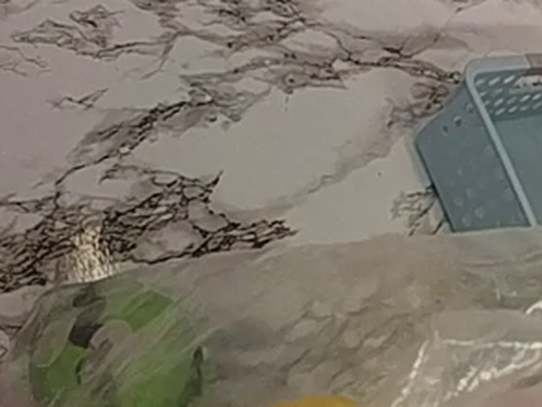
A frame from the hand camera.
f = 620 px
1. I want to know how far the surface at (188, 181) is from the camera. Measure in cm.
37.3 centimeters.
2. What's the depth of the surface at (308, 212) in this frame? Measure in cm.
39.0 centimeters.
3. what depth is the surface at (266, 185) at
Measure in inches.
15.3 inches.
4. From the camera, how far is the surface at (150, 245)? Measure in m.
0.350 meters.
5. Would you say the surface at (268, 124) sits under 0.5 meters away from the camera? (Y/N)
Y.
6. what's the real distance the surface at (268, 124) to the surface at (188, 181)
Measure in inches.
2.7 inches.
